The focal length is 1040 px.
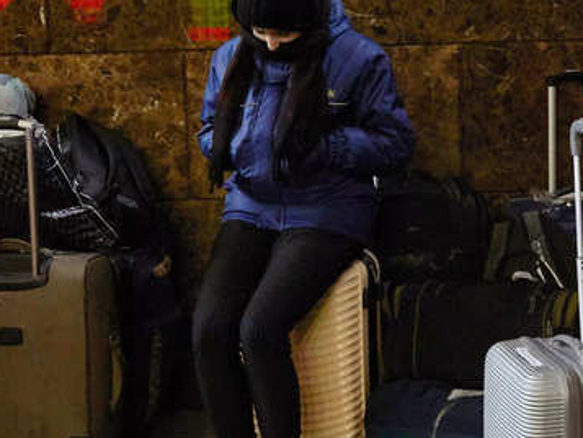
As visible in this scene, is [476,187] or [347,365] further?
[476,187]

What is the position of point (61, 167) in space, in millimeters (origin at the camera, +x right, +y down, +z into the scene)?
(-711, -159, 3248)

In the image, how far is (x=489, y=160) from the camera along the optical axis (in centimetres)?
380

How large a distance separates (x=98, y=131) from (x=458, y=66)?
1.30 metres

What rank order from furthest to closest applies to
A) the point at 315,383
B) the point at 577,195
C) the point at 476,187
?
1. the point at 476,187
2. the point at 315,383
3. the point at 577,195

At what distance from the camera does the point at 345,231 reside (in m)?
2.91

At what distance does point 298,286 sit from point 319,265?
0.09m

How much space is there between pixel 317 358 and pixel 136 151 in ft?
4.11

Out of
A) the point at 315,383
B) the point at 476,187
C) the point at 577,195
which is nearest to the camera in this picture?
the point at 577,195

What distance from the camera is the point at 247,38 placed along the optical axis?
289 cm

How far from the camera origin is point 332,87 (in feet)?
9.54

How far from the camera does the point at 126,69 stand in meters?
3.80

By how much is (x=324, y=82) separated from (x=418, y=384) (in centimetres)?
92

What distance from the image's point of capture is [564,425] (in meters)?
2.13

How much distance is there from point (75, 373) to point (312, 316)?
2.21 ft

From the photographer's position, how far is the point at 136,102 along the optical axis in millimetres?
3826

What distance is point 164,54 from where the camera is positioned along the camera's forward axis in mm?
3792

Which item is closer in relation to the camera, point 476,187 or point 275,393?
point 275,393

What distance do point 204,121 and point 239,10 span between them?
373 mm

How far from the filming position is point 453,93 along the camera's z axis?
12.3ft

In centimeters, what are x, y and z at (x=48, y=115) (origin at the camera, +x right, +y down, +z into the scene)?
(-89, -38, 384)

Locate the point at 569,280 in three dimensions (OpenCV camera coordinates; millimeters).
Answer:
(845, 186, 3149)
